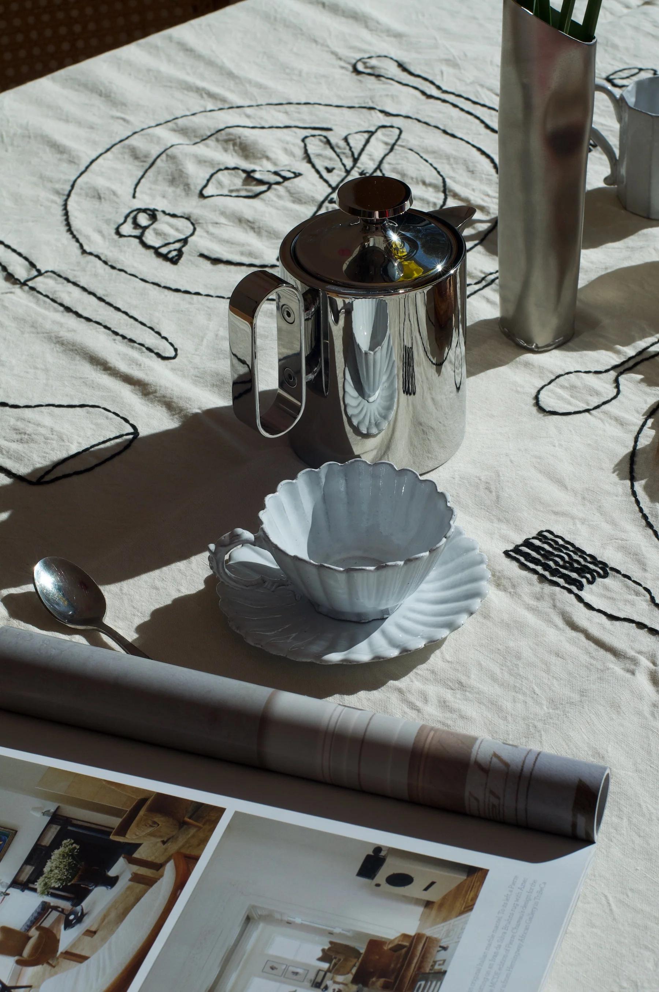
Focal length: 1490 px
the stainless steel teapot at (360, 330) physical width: 155 mm
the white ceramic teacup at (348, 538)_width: 83 mm
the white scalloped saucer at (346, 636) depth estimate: 745 mm
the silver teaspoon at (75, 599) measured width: 28 mm
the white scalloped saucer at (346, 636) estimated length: 131 mm
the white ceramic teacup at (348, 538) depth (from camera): 784 mm
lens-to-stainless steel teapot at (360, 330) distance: 801 mm
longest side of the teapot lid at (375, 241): 95 mm
